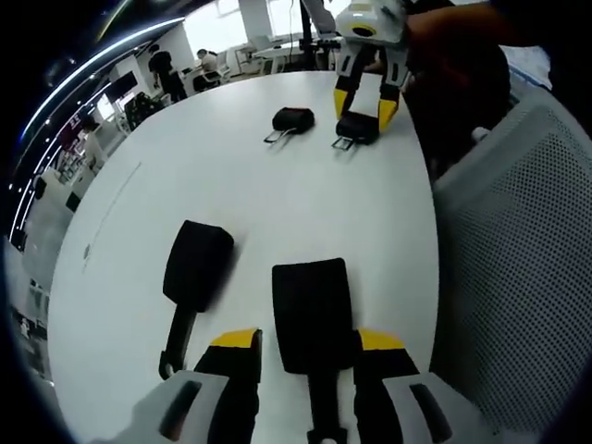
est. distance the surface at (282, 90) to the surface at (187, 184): 316 millimetres
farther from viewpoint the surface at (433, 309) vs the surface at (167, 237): the surface at (167, 237)
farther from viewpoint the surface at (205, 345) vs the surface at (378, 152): the surface at (378, 152)
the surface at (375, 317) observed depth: 131 millimetres
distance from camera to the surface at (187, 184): 230 millimetres
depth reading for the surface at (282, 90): 361 millimetres
